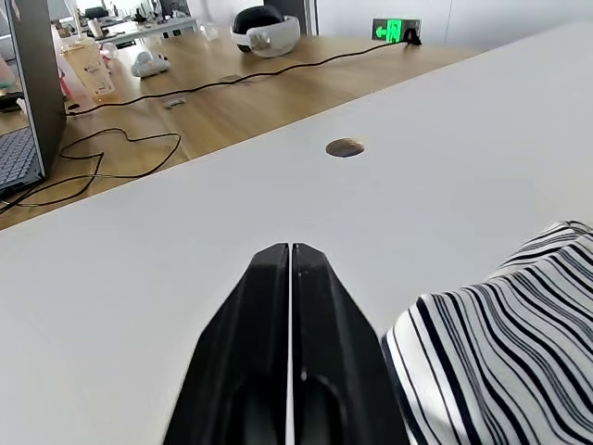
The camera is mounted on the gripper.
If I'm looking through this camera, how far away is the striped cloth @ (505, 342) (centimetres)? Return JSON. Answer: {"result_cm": 14.1}
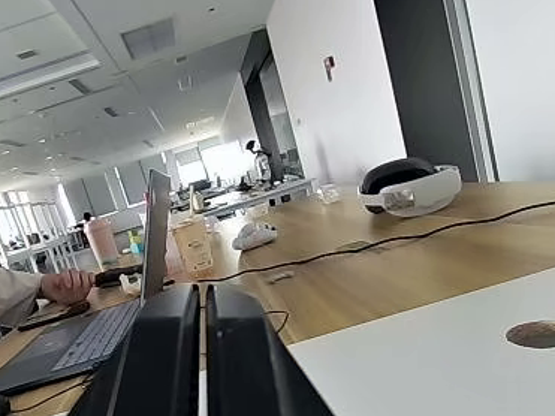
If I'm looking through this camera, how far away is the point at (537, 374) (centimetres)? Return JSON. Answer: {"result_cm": 31.3}
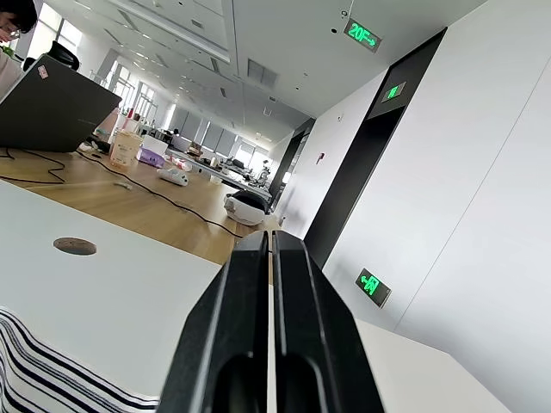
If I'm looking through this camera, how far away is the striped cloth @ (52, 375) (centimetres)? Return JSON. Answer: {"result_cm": 17.9}
